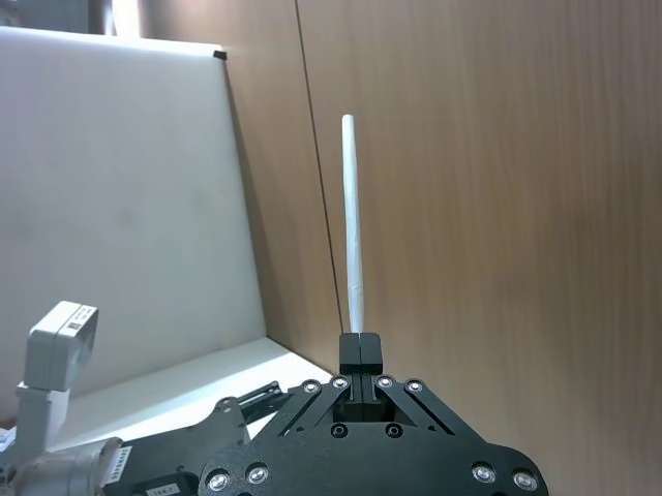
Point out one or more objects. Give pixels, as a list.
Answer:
- straw (354, 238)

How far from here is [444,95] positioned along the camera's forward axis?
40.9 cm

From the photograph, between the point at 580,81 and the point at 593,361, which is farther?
the point at 593,361

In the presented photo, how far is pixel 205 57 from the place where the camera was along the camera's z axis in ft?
2.883

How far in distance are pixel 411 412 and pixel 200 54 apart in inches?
36.64

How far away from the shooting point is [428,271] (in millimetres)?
484

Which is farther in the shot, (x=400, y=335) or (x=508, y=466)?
(x=400, y=335)

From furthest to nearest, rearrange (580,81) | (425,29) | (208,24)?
(208,24) → (425,29) → (580,81)

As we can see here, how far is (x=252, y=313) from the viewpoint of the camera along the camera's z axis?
0.966 m

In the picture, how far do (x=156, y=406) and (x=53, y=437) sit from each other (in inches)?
18.65

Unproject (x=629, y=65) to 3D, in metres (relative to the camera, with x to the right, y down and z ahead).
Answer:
(0.200, -0.124, 0.272)

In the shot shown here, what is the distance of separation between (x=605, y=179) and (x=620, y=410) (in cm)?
18.8

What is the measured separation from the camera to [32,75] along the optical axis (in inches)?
28.17

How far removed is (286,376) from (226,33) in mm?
716

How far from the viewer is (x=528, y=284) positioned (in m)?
0.373

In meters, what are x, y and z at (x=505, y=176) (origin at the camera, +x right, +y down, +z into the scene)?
(0.157, -0.066, 0.370)

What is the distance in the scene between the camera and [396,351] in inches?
22.56

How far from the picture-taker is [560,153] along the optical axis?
0.324 m
